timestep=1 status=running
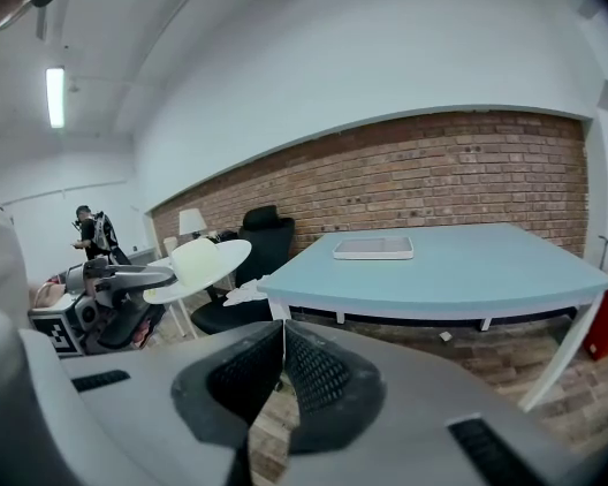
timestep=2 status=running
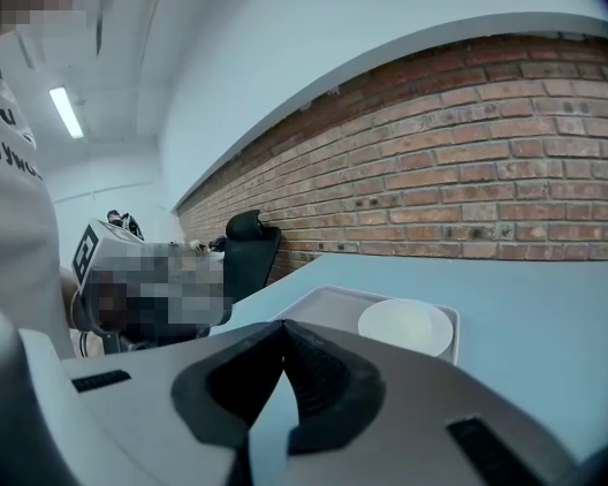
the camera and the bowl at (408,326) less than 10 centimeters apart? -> no
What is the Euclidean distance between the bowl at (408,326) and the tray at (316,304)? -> 19.7 centimeters
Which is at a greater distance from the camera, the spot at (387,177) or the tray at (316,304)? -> the spot at (387,177)
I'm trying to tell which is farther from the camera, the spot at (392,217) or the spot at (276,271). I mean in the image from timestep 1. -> the spot at (392,217)
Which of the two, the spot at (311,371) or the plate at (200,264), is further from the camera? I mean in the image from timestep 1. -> the plate at (200,264)
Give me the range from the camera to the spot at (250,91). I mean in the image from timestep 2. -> 66.4 centimeters
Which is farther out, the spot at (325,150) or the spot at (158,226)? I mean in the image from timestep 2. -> the spot at (158,226)
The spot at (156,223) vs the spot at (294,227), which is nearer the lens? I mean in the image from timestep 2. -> the spot at (294,227)
